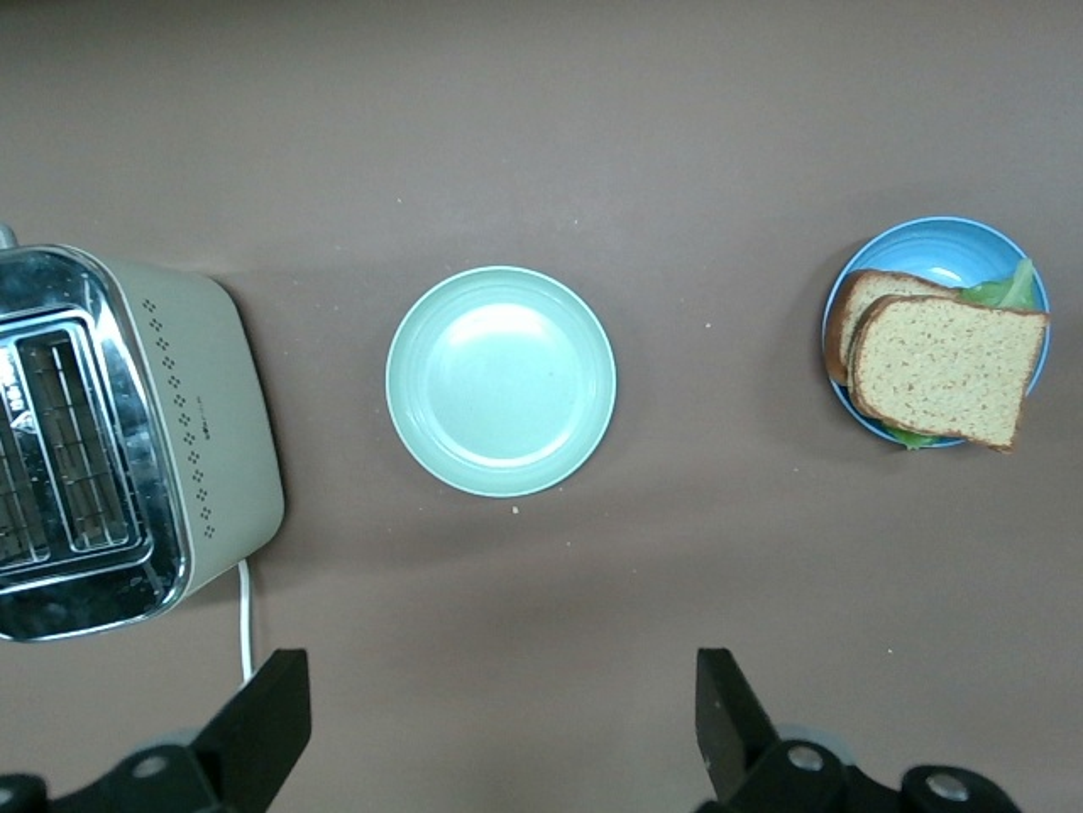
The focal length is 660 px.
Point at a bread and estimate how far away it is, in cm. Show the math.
Location: (941, 365)
Opposite edges: (852, 345), (1027, 382)
Span in the image = sqrt((1027 - 852)**2 + (382 - 345)**2) = 179 px
Physical span ~ 14.4 cm
Distance from the camera = focal length * physical span / span in the image = 660 * 14.4 / 179 = 53.1 cm
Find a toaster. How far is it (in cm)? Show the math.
Location: (141, 483)
Opposite edges: (142, 263), (142, 620)
Span in the image = 620 - 263 = 357 px
Physical span ~ 24.0 cm
Distance from the camera = focal length * physical span / span in the image = 660 * 24.0 / 357 = 44.4 cm
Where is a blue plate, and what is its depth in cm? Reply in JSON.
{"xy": [956, 253], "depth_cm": 57.4}
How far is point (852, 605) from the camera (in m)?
0.611
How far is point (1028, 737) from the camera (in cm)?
62.4
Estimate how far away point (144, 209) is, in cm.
57.1
